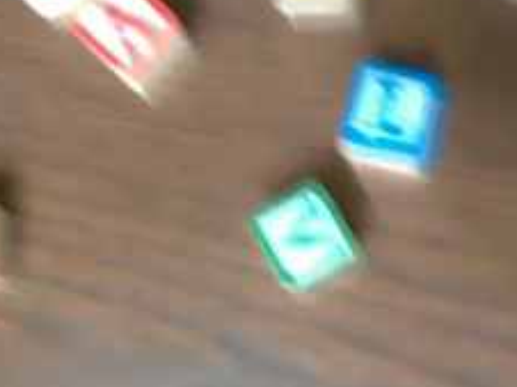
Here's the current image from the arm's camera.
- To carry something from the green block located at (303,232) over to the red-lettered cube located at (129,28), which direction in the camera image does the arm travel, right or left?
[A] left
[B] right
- A
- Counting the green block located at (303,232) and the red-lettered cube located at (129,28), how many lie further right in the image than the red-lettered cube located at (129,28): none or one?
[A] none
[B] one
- B
